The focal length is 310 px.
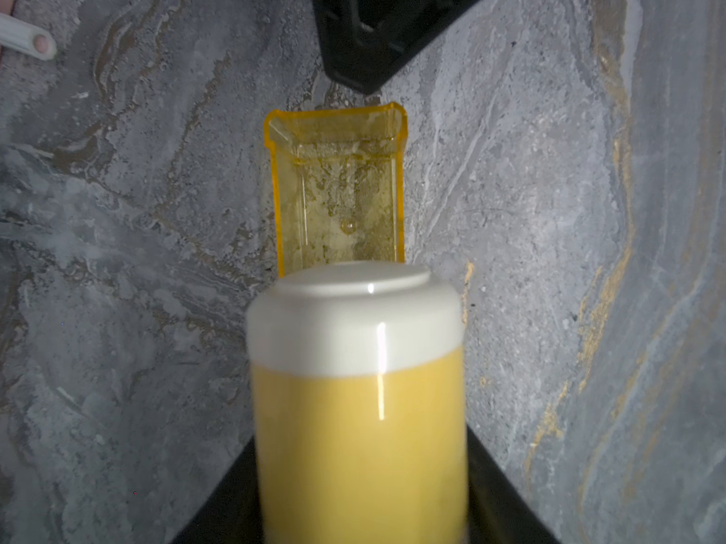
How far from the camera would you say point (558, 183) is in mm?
125

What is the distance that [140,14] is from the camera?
0.430 ft

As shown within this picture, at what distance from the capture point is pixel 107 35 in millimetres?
133

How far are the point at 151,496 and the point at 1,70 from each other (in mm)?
192

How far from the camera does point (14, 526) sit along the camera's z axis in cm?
15.7

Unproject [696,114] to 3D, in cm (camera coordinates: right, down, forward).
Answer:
(13.2, -5.9, 11.9)

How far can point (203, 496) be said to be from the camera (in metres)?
0.149

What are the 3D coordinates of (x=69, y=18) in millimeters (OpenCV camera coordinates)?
(-128, -104, 134)

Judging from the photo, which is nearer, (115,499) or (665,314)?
(665,314)

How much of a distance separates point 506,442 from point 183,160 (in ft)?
0.592

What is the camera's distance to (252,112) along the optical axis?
0.131 meters

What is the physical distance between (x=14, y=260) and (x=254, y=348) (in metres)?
0.157

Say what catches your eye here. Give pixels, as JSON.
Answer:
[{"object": "pencil sharpener", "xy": [357, 404]}]

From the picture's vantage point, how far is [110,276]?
0.468ft

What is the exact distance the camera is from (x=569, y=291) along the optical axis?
0.128 metres

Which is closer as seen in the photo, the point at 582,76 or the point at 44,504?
the point at 582,76

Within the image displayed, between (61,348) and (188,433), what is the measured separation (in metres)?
0.069
